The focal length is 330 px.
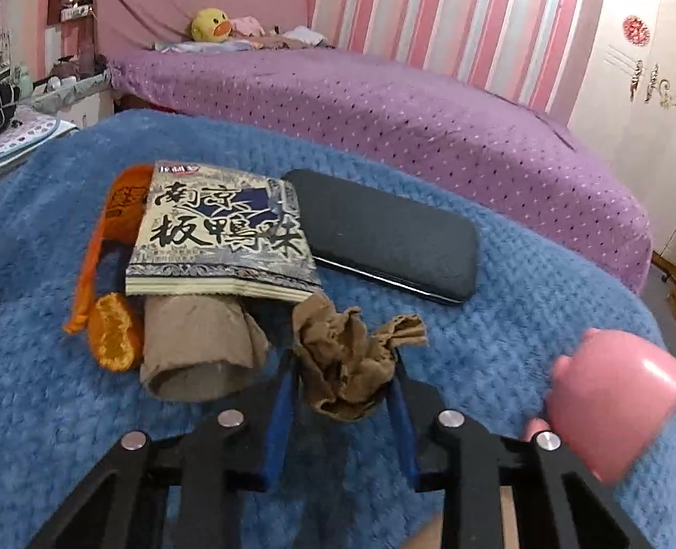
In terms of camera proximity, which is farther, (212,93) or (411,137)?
(212,93)

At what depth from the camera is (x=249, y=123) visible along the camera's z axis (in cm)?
90.2

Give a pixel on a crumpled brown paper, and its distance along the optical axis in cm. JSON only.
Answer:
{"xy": [349, 364], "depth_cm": 10.2}

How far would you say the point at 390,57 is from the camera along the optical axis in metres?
2.278

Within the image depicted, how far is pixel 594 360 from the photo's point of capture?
4.75 inches

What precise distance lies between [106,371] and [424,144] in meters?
0.792

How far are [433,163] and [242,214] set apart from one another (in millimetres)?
706

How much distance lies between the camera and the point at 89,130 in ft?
1.021

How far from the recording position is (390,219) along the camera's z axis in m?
0.224

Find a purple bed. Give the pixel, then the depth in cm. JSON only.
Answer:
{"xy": [392, 107], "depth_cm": 76.7}

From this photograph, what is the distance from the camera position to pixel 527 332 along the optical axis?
0.623 ft

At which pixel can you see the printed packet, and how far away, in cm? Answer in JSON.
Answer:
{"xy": [226, 235], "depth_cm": 15.2}

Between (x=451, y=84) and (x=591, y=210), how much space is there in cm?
127.2

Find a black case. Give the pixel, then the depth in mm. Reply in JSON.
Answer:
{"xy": [387, 230], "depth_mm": 217}

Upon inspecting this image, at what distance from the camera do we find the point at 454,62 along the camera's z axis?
2103 mm

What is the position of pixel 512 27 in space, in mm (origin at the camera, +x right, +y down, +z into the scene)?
(1332, -1884, 1719)

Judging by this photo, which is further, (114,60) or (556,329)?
(114,60)

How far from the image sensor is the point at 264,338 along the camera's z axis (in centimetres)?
13.5

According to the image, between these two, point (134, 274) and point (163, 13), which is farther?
point (163, 13)

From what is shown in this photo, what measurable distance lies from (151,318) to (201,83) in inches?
41.65

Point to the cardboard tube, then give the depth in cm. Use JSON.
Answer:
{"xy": [199, 348], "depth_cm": 11.6}

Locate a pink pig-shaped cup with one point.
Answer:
[611,401]

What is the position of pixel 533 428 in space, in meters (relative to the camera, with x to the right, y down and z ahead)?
(0.098, 0.078, 0.132)
